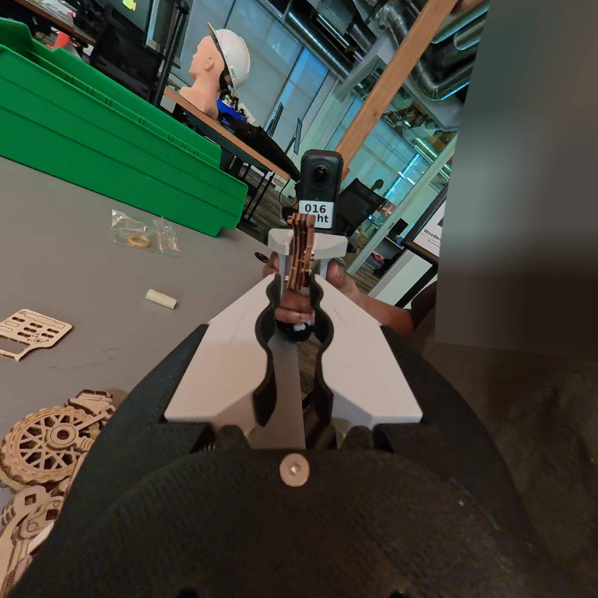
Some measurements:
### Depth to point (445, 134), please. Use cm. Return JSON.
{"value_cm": 418.3}

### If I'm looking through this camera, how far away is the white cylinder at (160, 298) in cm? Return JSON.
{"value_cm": 23.1}

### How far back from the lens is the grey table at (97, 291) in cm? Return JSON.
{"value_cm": 20.7}

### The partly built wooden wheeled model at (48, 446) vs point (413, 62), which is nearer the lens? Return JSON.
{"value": "partly built wooden wheeled model at (48, 446)"}

